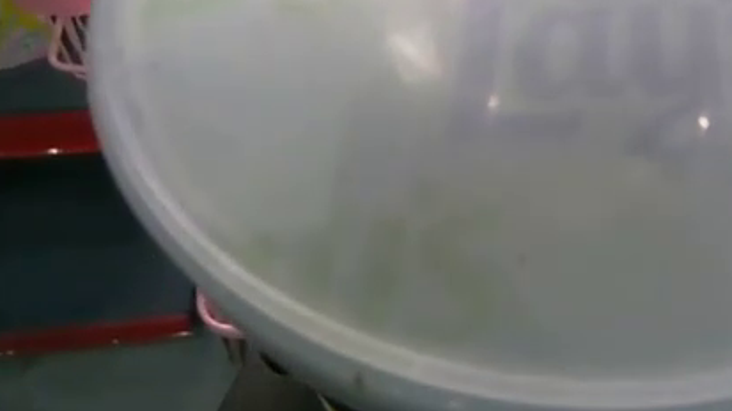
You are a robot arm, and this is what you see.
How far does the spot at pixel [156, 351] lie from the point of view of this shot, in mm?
Roughly 959 mm.
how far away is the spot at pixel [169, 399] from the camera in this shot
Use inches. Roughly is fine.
Roughly 37 in.
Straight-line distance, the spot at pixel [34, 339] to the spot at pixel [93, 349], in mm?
Roughly 108 mm.
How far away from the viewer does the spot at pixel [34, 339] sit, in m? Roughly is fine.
Roughly 0.87 m.
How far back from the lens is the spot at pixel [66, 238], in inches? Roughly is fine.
Roughly 36 in.
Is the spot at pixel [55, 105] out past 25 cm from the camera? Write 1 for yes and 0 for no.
1
